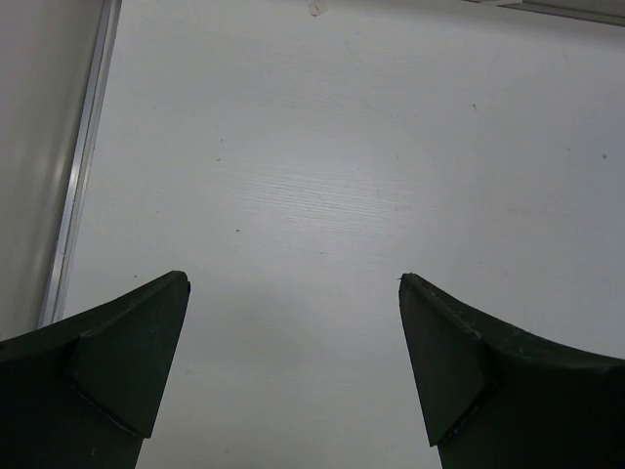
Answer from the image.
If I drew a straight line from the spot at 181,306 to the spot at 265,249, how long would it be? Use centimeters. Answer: roughly 34.1 centimeters
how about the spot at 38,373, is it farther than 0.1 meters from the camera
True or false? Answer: false
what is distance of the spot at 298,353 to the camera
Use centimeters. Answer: Approximately 47.2 centimeters.
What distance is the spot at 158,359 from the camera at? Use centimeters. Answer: Maybe 12.3 centimeters.
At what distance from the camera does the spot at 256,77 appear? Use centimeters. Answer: About 51.7 centimeters.
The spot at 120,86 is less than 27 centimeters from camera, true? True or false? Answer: false
